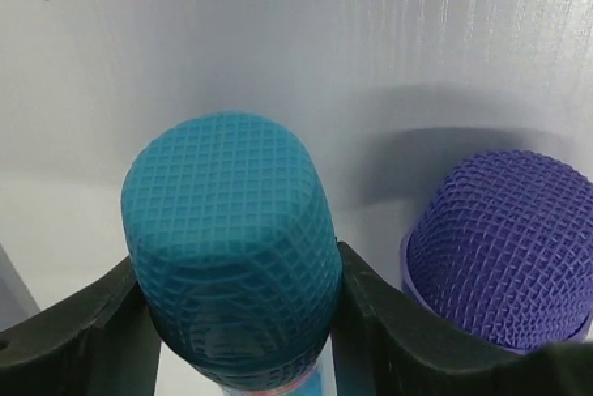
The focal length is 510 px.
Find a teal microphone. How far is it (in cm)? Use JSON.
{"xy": [235, 259], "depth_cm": 9.0}
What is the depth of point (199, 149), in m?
0.105
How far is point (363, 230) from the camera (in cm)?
16.9
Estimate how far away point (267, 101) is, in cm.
14.2
